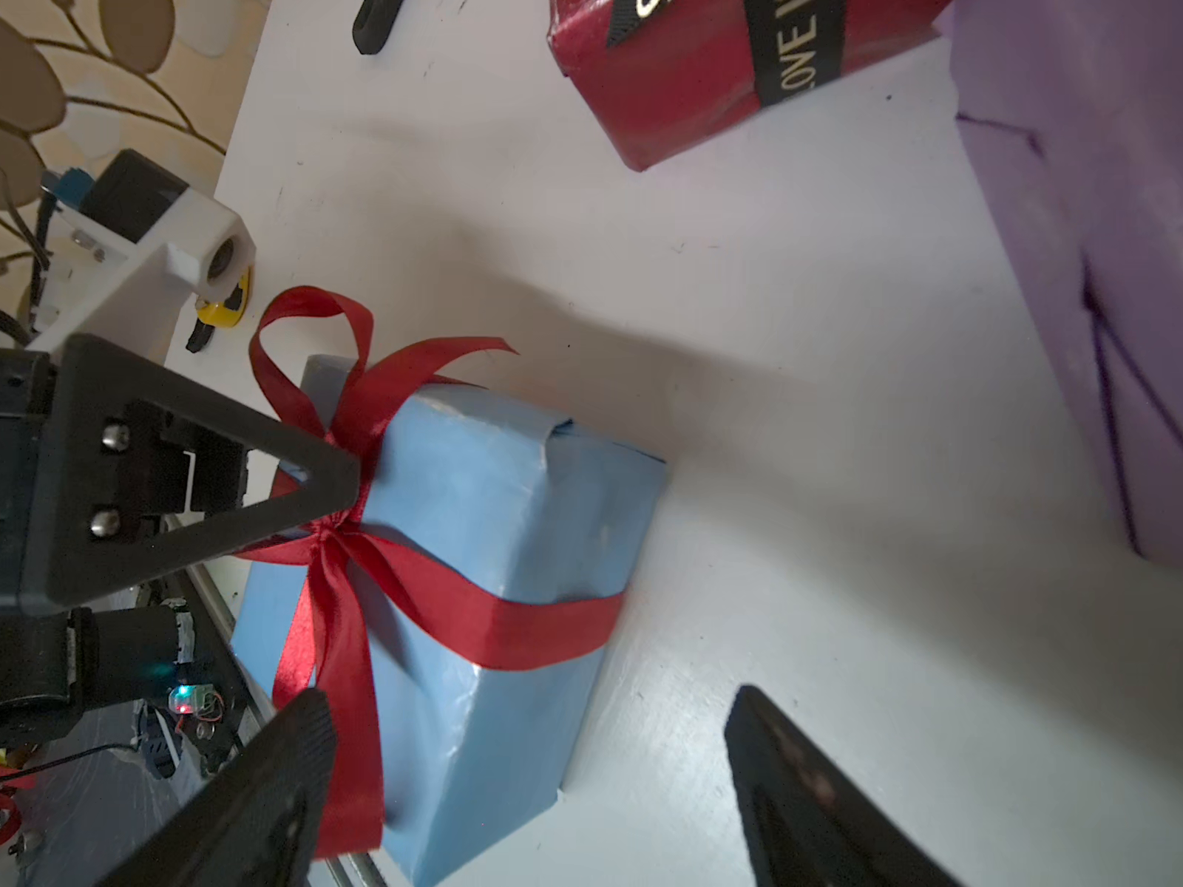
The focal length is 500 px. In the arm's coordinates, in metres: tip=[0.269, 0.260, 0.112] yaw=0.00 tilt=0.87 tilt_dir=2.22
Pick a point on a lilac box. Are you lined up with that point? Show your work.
Lilac box: at (1088, 81)
Where the gripper would land if lowered straight down: (693, 634)
Gap right in the picture ≈ 0.094 m
Gap up in the picture ≈ 0.103 m
Picture right, in the arm's axes = (cos(yaw), sin(yaw)) = (cos(0.00), sin(0.00)) = (1.000, 0.000)
Picture up, in the arm's axes = (-sin(yaw), cos(yaw)) = (0.000, 1.000)
Move = gap right · picture right + gap up · picture up = 0.094 · (1.000, 0.000) + 0.103 · (0.000, 1.000) = (0.094, 0.103) m
New position = tip + move = (0.269, 0.260) + (0.094, 0.103) = (0.363, 0.363) m
Distance to move = √(0.094² + 0.103²) = 0.139 m
Lined up (within 0.02 m)? 0.139 ≥ 0.02, so no
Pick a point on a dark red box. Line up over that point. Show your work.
Dark red box: at (665, 69)
Where the gripper would land if lowered straight down: (693, 634)
Gap right in the picture ≈ 0.016 m, after correcting for the viewing angle (in raw pixels, the point is left of the landing spot)
Gap up in the picture ≈ 0.172 m
Picture right, in the arm's axes = (cos(yaw), sin(yaw)) = (cos(0.00), sin(0.00)) = (1.000, 0.000)
Picture up, in the arm's axes = (-sin(yaw), cos(yaw)) = (0.000, 1.000)
Move = gap right · picture right + gap up · picture up = 0.016 · (1.000, 0.000) + 0.172 · (0.000, 1.000) = (0.016, 0.172) m
New position = tip + move = (0.269, 0.260) + (0.016, 0.172) = (0.285, 0.432) m
Distance to move = √(0.016² + 0.172²) = 0.173 m
Already lined up (within 0.02 m)? 0.173 ≥ 0.02, so no
